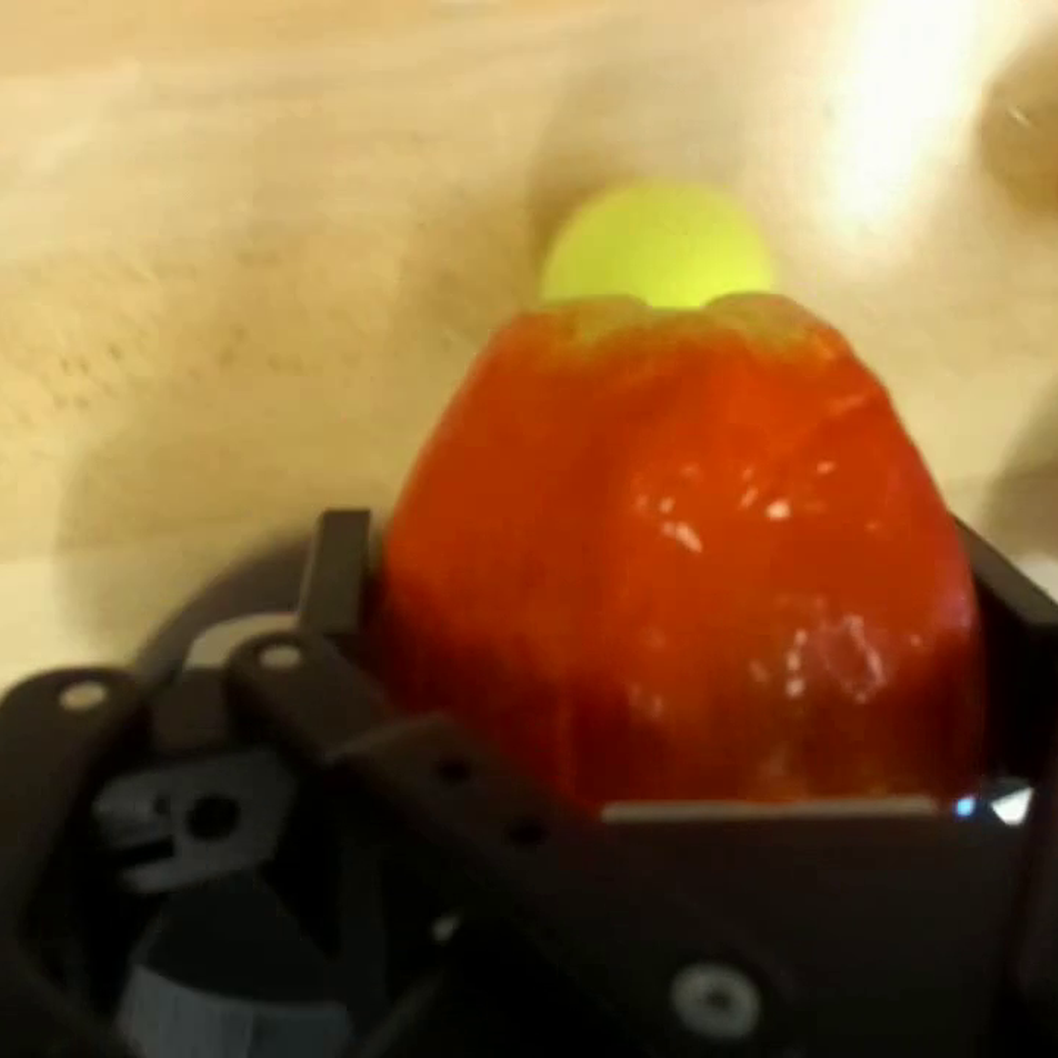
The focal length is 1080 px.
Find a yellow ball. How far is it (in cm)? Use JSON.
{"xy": [657, 244], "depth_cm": 26.1}
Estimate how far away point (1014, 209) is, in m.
0.312
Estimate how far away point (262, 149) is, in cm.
26.3
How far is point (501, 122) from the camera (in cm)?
27.2
